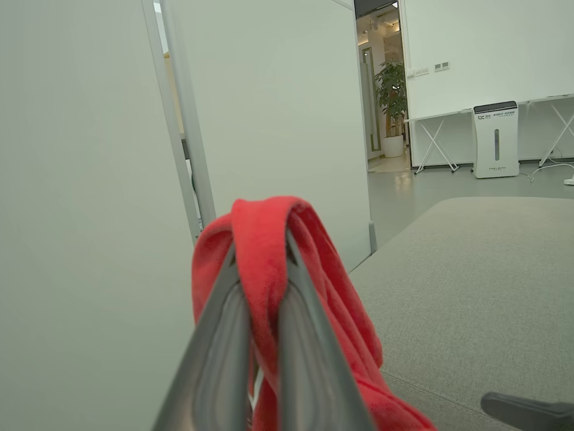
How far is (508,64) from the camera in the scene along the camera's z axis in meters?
2.945

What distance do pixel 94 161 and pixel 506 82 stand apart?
3747mm

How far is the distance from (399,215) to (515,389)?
2.038 meters

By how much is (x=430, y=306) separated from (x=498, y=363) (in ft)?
0.438

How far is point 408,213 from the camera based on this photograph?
2.350 metres

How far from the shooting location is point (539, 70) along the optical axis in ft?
9.196

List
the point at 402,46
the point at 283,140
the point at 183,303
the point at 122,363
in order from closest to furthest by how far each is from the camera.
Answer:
1. the point at 122,363
2. the point at 183,303
3. the point at 283,140
4. the point at 402,46

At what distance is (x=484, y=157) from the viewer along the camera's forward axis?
9.589 feet

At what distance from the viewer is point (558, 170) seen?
9.479 feet

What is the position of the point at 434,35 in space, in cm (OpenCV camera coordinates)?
(162.2, -197.2, 327.5)

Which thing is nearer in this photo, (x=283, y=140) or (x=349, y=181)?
(x=283, y=140)

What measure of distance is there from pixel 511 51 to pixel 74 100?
3763mm

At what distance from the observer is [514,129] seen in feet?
9.054

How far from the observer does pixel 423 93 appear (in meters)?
3.532

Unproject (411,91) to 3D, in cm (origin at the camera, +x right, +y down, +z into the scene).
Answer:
(148.5, -148.4, 362.3)

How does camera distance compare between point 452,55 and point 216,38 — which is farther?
point 452,55

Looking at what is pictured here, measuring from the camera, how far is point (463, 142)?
343.9cm
